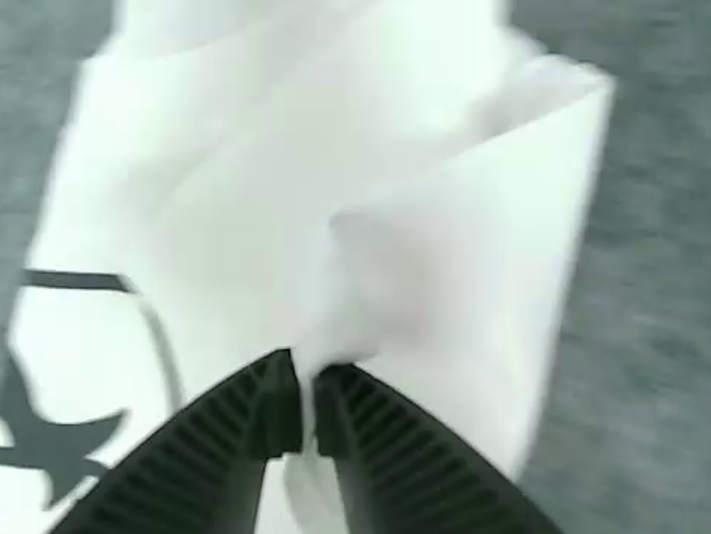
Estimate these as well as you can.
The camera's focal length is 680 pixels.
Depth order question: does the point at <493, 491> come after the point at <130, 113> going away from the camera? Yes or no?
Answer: no
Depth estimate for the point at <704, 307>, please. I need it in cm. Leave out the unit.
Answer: 16.0
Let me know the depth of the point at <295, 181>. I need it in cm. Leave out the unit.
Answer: 16.6
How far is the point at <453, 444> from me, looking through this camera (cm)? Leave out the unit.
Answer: 10.1
